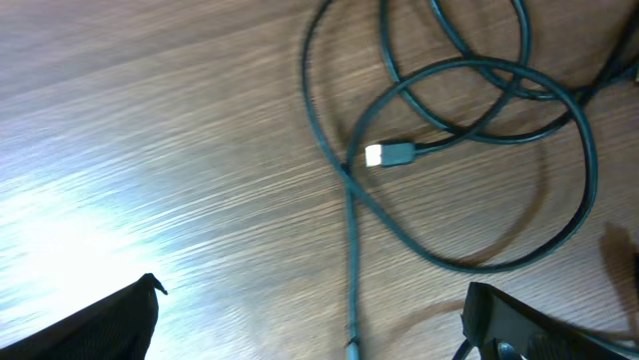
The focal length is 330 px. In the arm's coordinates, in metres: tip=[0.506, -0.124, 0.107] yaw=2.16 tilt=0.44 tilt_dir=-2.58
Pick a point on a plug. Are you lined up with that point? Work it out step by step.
Plug: at (391, 154)
Where the gripper would land: (315, 236)
Offset right in the picture ≈ 0.046 m
Offset up in the picture ≈ 0.051 m
Picture right, in the arm's axes = (cos(yaw), sin(yaw)) = (cos(2.16), sin(2.16)) = (-0.556, 0.831)
Picture up, in the arm's axes = (-sin(yaw), cos(yaw)) = (-0.831, -0.556)
Move = offset right * picture right + offset up * picture up = 0.046 * (-0.556, 0.831) + 0.051 * (-0.831, -0.556) = (-0.068, 0.010) m
Goal = tip + move = (0.506, -0.124) + (-0.068, 0.010) = (0.438, -0.114) m
Length of the move = sqrt((-0.068)^2 + 0.010^2) = 0.069 m
Lined up (within 0.02 m)? 0.069 >= 0.02, so no
